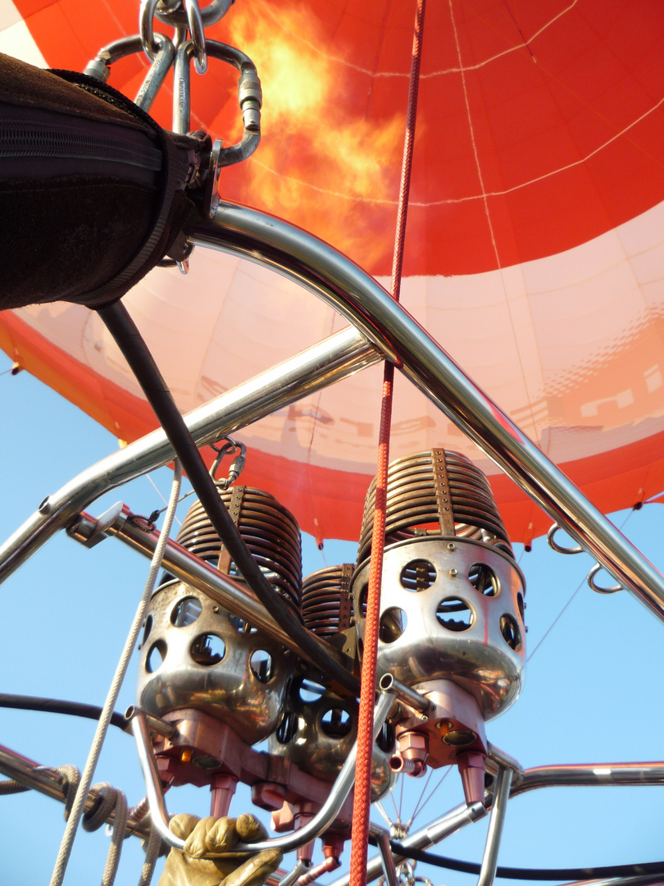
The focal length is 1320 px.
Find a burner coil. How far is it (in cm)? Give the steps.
Location: (435, 502)
Edge pixels: (365, 502), (494, 502)
Apparent span = 494 - 365 = 129 px
True span ≈ 23.0 cm
Depth = focal length · true span / apparent span = 1320 · 23.0 / 129 = 235.3 cm
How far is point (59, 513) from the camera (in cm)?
201.8
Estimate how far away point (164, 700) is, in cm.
215.3
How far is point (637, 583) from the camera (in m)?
2.059
